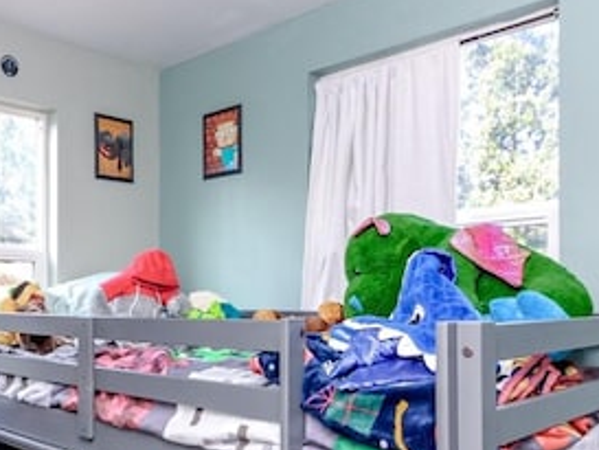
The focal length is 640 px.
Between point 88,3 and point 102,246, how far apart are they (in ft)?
3.41

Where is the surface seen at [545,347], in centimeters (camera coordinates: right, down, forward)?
(45, 24, 133)

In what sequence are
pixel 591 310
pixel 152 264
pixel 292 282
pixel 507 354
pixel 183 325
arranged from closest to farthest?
pixel 507 354 < pixel 183 325 < pixel 591 310 < pixel 152 264 < pixel 292 282

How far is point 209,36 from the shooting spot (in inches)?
115

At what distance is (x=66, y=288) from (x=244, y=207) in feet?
3.13

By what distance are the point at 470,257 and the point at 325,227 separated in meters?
0.86

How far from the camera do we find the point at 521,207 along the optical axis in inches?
88.9

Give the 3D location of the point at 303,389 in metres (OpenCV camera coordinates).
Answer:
(0.01, 0.33, 1.27)

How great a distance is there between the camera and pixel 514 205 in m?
2.28

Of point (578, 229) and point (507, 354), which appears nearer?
point (507, 354)

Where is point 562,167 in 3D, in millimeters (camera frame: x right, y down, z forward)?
(745, -149, 2148)

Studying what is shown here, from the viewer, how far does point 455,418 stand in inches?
41.9

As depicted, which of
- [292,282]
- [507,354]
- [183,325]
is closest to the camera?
[507,354]

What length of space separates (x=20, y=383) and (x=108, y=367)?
550mm

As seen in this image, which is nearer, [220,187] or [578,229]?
[578,229]

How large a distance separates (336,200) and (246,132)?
23.6 inches

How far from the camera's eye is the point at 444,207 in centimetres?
232

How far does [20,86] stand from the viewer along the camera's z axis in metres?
2.66

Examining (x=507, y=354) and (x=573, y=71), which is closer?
(x=507, y=354)

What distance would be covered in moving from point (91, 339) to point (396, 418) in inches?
35.3

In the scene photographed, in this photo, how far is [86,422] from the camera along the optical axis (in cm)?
165

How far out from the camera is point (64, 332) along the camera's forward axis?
1743 millimetres

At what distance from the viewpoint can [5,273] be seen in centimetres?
260
